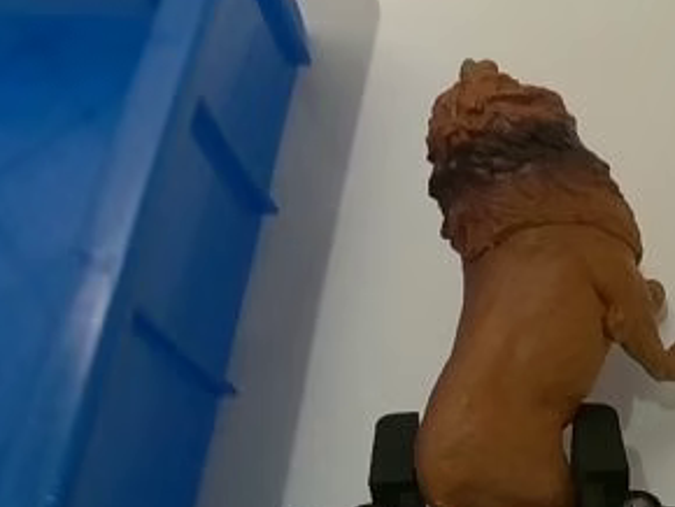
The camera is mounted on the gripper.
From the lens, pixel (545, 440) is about sixteen centimetres away.
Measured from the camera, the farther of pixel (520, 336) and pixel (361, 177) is pixel (361, 177).
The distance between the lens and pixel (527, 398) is sixteen centimetres.
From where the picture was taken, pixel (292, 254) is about twenty-four centimetres away.
